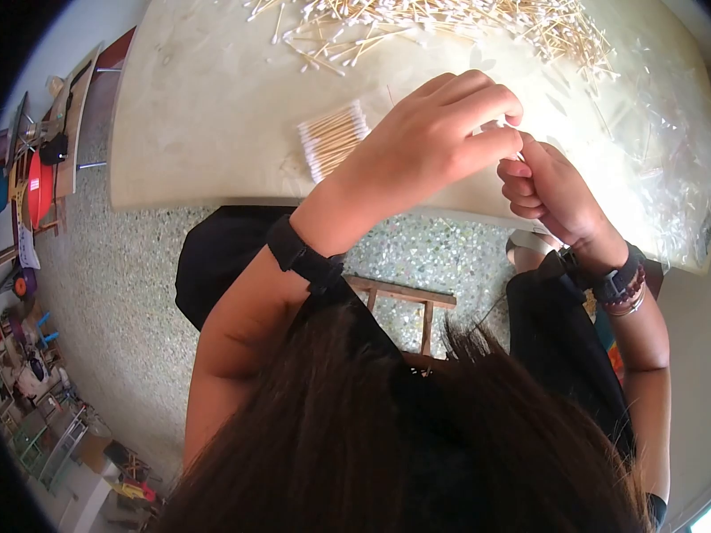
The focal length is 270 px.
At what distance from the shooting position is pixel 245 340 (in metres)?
0.200

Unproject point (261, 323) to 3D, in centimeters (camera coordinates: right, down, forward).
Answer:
(-7.2, 4.3, 19.8)

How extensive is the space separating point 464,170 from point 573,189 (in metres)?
0.101

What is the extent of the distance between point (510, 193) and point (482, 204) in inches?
3.59

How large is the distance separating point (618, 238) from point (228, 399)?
360 mm

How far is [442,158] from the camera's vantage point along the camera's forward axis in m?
0.128

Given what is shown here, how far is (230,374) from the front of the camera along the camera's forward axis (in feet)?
0.664

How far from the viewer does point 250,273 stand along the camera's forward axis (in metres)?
0.204

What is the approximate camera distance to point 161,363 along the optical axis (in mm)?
1067

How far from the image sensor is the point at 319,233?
0.585 ft

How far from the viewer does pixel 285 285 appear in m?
0.195

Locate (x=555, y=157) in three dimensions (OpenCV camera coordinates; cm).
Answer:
(15.0, -8.7, 15.6)

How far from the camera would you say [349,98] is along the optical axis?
257 mm

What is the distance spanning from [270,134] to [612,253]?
1.184ft

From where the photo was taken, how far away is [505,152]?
126 mm

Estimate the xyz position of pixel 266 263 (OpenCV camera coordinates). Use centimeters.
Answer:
(-6.7, -0.3, 19.9)

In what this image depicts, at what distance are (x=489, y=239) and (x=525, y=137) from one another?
1.876 feet
